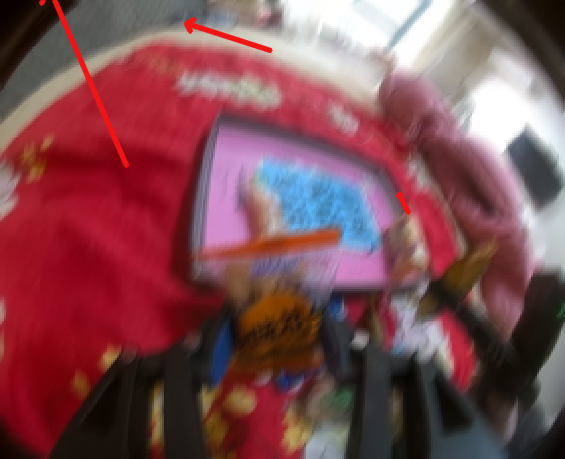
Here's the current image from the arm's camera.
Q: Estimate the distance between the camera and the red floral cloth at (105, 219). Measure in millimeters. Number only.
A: 147
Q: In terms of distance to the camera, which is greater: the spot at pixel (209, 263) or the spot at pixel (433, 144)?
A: spot at pixel (433, 144)
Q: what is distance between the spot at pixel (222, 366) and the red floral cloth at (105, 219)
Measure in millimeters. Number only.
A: 162
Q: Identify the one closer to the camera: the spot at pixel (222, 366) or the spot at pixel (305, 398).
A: spot at pixel (222, 366)
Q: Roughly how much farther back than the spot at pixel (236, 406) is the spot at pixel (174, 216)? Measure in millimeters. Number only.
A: 56
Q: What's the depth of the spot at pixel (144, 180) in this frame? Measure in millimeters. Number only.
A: 177
